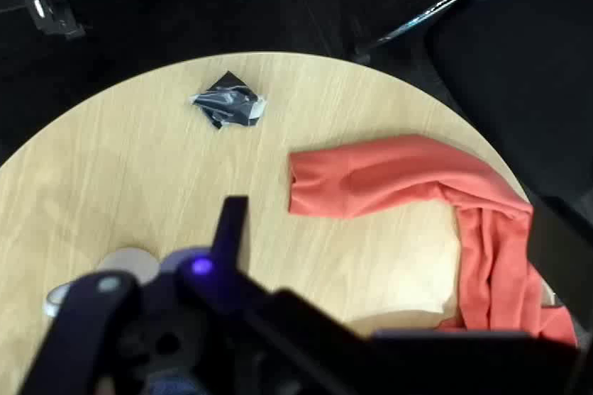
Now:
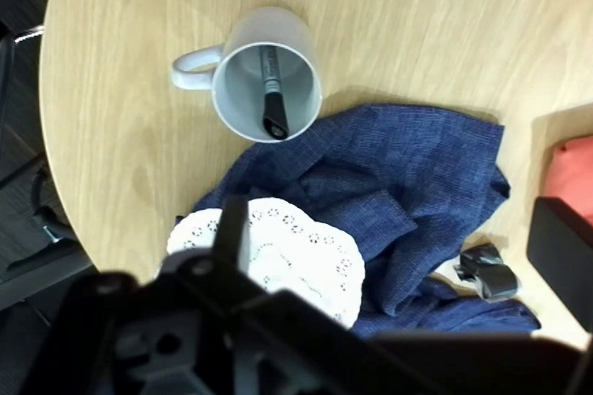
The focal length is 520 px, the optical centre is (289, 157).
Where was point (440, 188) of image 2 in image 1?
hidden
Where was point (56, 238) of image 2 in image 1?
out of view
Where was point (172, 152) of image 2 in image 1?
hidden
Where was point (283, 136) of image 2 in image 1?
hidden
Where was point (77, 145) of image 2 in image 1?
out of view
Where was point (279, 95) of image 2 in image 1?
hidden
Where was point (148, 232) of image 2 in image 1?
out of view
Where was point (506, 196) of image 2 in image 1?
hidden
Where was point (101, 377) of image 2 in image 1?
on the gripper
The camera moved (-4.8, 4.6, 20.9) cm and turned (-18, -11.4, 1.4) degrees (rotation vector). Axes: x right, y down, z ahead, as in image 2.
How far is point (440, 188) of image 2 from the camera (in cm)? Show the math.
In image 1: hidden, so can't triangulate
Depth by eye: about 58.4 cm
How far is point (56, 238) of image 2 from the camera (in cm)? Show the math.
In image 1: out of view, so can't triangulate
Depth by eye: about 107.2 cm
